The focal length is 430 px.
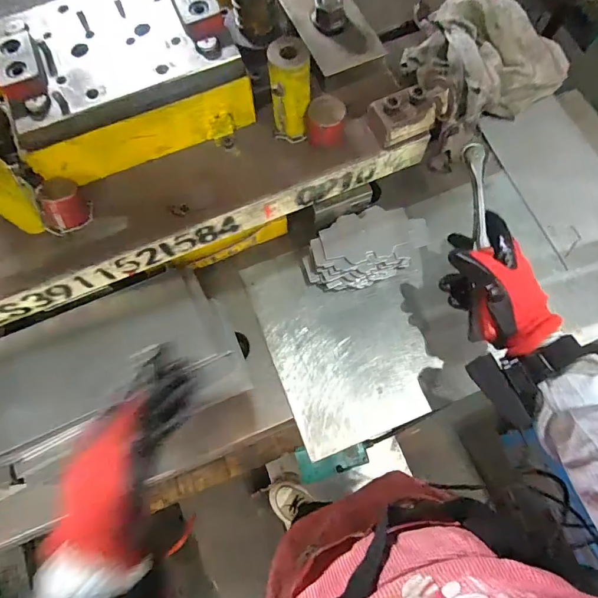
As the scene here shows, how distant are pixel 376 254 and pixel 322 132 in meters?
0.154

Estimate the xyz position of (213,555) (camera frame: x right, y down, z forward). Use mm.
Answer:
(-249, 743, 1233)

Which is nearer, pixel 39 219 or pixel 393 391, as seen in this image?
pixel 39 219

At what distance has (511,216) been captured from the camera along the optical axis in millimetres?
598

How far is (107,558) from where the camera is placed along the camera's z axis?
0.288 m

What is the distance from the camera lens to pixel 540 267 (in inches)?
22.53

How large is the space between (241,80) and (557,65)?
0.500 meters

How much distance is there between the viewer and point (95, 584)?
277 mm

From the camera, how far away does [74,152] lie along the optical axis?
0.431m

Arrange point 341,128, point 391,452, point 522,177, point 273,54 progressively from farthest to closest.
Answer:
point 391,452
point 522,177
point 341,128
point 273,54

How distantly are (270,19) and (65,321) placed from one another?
424 millimetres

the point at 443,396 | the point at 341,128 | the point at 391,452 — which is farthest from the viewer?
the point at 391,452

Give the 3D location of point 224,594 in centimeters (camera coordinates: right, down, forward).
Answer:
(-21.1, 84.3, 121.2)

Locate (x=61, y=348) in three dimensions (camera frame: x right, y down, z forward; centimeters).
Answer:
(-29.0, 6.1, 51.8)

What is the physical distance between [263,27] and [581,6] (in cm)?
234.8

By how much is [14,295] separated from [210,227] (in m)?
0.212

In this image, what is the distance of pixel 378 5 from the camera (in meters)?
0.722

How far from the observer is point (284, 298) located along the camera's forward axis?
0.564 meters

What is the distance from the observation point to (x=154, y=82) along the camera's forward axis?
409 millimetres

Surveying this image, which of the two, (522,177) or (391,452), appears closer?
(522,177)

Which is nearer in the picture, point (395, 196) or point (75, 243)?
point (75, 243)

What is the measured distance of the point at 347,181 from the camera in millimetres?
494

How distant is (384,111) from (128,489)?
0.422 meters
